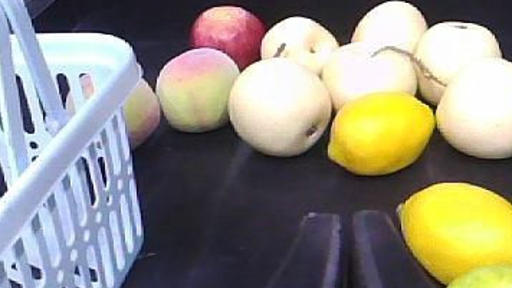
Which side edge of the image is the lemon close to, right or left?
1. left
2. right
2. right

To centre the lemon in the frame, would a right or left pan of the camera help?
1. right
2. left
1. right

